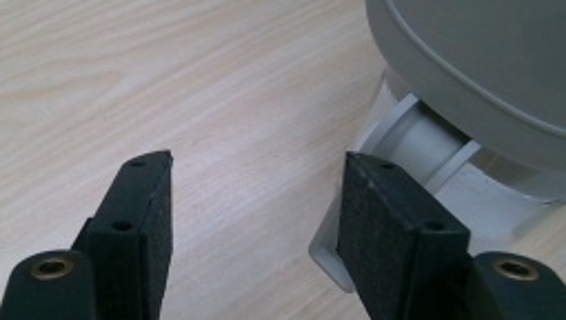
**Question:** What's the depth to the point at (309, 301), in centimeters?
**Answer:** Around 18.9 cm

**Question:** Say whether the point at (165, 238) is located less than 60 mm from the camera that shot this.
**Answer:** No

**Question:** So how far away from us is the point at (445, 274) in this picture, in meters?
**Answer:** Around 0.083 m

